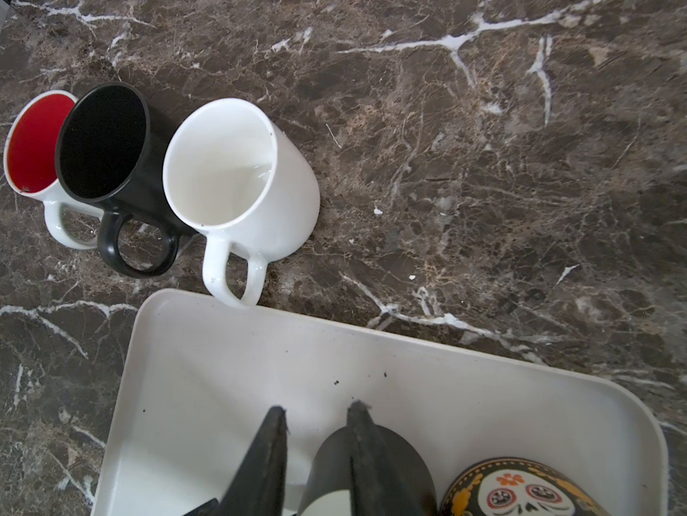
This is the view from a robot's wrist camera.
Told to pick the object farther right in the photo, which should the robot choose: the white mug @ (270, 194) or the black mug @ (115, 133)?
The white mug.
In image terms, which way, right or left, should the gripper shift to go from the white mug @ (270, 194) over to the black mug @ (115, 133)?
Left.
